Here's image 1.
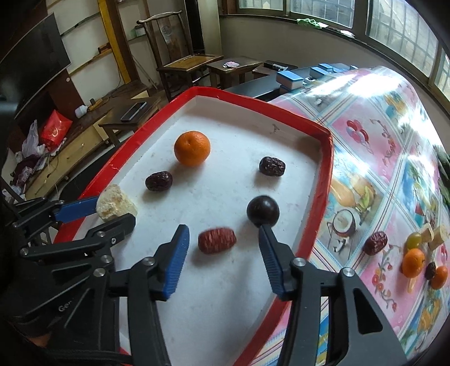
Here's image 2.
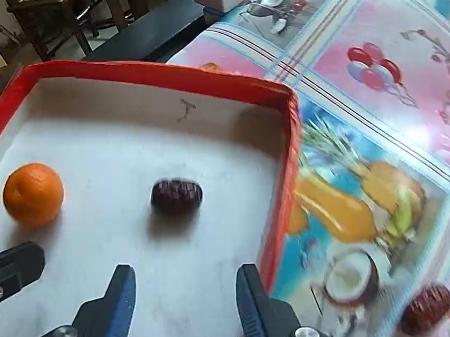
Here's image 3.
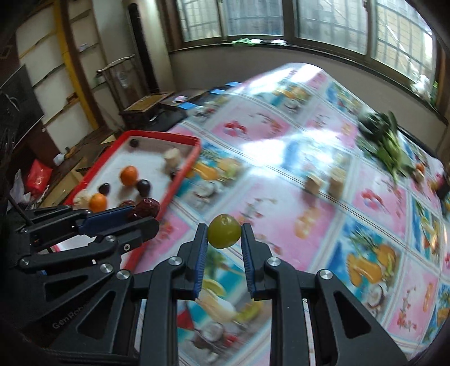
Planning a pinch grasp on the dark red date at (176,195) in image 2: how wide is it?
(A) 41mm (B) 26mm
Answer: (B) 26mm
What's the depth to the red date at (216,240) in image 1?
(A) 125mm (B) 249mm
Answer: (A) 125mm
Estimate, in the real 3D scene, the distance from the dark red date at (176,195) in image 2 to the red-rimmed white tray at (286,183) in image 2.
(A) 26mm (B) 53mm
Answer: (B) 53mm
